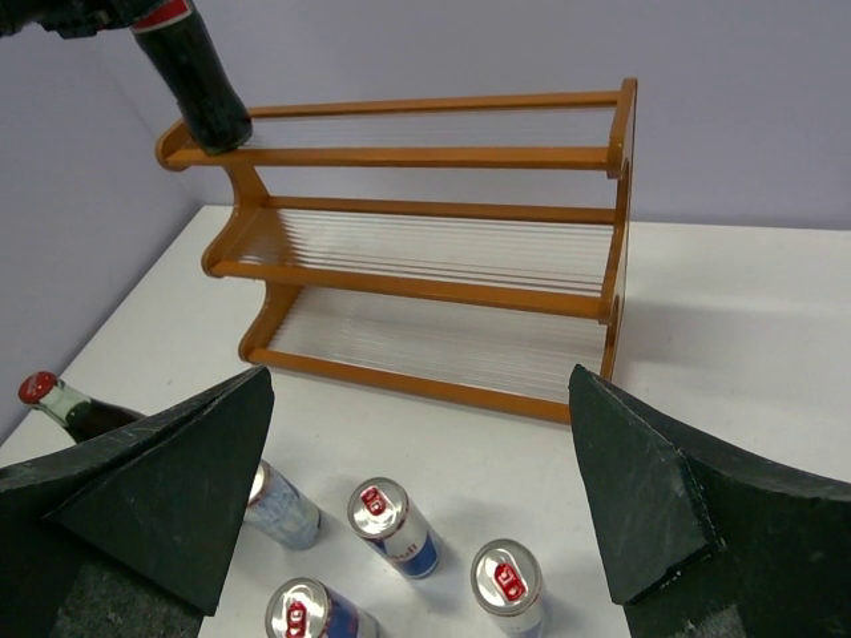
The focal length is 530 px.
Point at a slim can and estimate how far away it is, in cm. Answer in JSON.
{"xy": [306, 610], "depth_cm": 39.3}
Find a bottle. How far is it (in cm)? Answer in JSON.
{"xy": [173, 33], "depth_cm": 47.3}
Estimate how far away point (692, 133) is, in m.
0.637
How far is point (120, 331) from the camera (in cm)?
86.9
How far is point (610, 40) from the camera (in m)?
0.581
